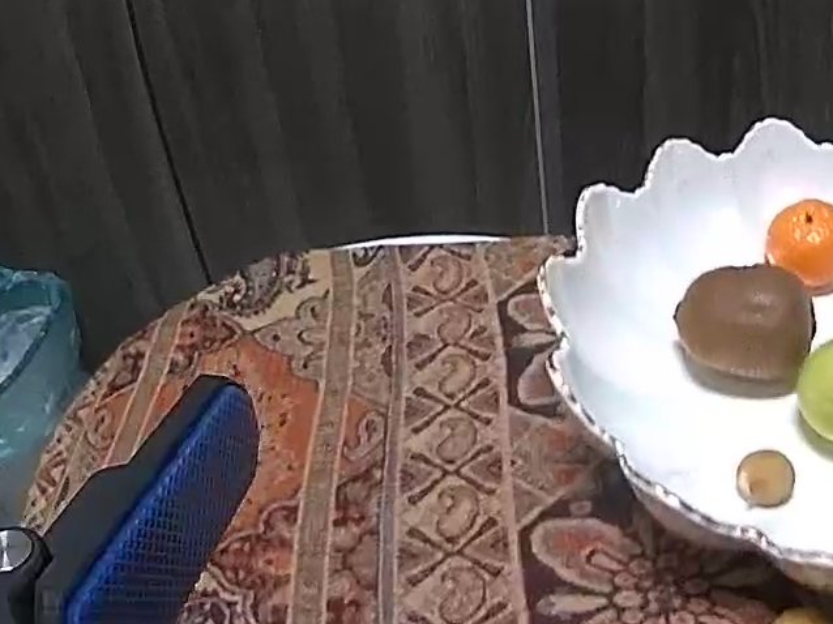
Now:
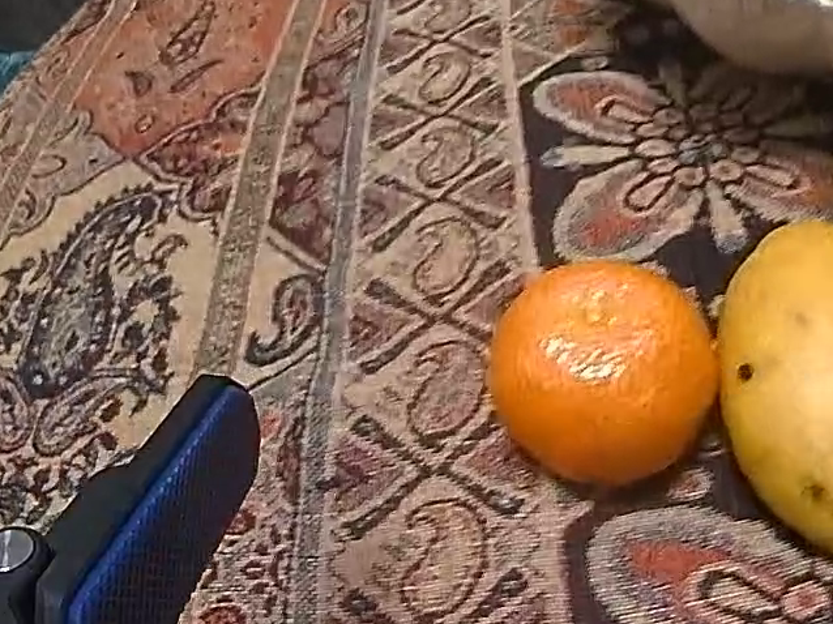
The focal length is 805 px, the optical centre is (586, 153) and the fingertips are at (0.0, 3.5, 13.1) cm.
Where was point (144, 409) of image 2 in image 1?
out of view
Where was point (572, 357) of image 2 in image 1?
out of view
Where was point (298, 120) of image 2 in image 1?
[336, 545]
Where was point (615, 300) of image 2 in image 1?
out of view
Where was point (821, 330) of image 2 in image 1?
out of view
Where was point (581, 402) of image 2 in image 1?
out of view
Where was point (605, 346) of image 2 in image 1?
out of view
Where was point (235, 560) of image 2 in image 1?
out of view
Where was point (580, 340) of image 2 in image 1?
out of view
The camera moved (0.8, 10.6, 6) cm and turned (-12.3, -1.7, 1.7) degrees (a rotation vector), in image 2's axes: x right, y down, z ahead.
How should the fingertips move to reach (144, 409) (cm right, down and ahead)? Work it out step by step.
In image 1: out of view, so can't triangulate
Depth by eye: about 16.9 cm
Right of the camera: about -10.9 cm
Down from the camera: about 6.3 cm
Offset = (right, down, depth) - fingertips = (-10.9, 6.3, 16.9) - (0.0, 3.5, 13.1) = (-10.9, 2.8, 3.8) cm
Would the fingertips close on that exact spot? no
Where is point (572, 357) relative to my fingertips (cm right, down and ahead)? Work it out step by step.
In image 1: out of view, so can't triangulate
Depth by eye: about 14.4 cm
Right of the camera = (x - centre x) * depth / focal length = (572 - 586) * 14.4 / 805 = -0.3 cm
Down from the camera = (y - centre y) * depth / focal length = (357 - 153) * 14.4 / 805 = 3.6 cm
Offset = (right, down, depth) - fingertips = (-0.3, 3.6, 14.4) - (0.0, 3.5, 13.1) = (-0.3, 0.1, 1.3) cm
Would the fingertips close on that exact spot? maybe
